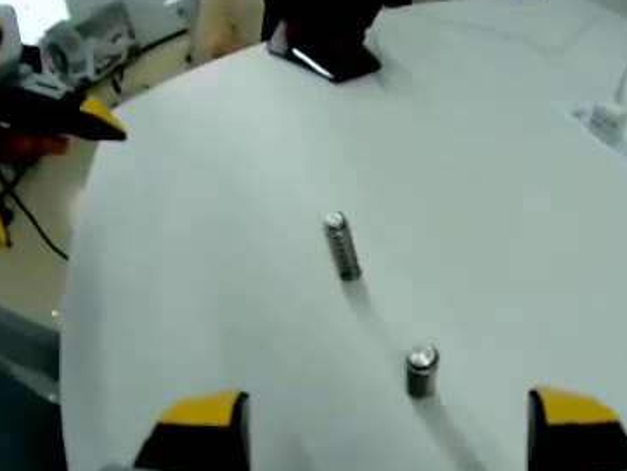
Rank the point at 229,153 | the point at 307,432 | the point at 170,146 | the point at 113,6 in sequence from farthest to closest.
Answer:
the point at 113,6 > the point at 170,146 > the point at 229,153 > the point at 307,432

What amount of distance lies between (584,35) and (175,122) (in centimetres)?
71.4

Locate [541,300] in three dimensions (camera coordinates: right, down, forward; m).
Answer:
(0.147, 0.045, 0.202)

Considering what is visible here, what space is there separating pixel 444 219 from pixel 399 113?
15.8 centimetres

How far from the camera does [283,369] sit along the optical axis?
0.720ft

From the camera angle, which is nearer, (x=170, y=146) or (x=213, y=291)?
(x=213, y=291)

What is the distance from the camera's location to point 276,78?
488 mm

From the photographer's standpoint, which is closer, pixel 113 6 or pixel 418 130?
pixel 418 130

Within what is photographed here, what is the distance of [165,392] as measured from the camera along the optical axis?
0.738 feet

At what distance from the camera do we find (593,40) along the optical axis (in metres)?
0.44

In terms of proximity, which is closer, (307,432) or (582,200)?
(307,432)

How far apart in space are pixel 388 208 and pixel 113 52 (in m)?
2.55

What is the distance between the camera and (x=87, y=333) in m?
0.27

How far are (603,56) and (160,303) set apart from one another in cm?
69.0

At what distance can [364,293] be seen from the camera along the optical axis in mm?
241

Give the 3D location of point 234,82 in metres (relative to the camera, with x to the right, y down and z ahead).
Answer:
(-0.128, -0.229, 0.512)

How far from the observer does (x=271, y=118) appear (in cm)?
41.3

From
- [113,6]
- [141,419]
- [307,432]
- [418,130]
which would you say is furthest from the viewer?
[113,6]

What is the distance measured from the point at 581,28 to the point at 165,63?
11.482ft

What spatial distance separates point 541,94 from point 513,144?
0.12 meters

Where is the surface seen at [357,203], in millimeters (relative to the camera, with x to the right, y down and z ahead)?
(36, -26, 294)

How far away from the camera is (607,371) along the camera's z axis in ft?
0.52

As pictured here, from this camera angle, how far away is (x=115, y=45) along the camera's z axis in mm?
1985
